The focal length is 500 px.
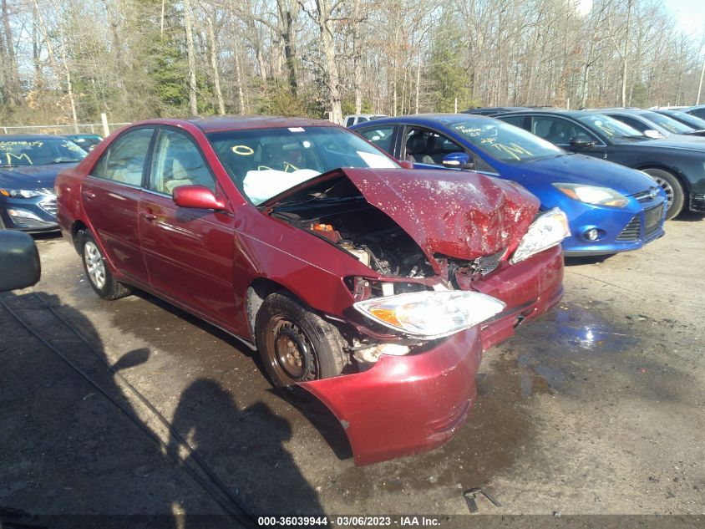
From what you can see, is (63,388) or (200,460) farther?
(63,388)

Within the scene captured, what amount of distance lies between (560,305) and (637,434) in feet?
6.15

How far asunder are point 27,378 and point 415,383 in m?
2.84

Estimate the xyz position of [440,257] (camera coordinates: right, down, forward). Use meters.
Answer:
(0.48, -0.04, 2.69)

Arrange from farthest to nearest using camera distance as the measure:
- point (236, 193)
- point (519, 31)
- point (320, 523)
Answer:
1. point (519, 31)
2. point (236, 193)
3. point (320, 523)

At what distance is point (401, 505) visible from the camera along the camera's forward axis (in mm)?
2226

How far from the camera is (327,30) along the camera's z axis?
1849 cm

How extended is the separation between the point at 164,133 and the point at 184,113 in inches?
1126

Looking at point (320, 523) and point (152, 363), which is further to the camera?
point (152, 363)

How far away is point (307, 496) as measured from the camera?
230 cm

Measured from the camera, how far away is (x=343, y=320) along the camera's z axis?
2.39 meters

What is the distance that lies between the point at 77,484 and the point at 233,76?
109 ft

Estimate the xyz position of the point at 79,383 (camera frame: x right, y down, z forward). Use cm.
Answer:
(-184, 80, 335)

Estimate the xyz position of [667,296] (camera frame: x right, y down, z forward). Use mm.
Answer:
(2858, 288, 4494)

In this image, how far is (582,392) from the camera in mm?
3061

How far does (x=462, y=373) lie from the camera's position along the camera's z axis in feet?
7.60

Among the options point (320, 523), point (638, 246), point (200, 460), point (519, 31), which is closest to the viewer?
point (320, 523)

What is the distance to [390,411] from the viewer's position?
7.24ft

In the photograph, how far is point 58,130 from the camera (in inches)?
980

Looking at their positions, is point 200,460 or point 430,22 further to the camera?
point 430,22

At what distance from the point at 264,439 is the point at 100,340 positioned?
2.05 meters

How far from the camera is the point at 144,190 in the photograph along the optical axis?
378 centimetres

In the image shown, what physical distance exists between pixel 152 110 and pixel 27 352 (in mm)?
29535
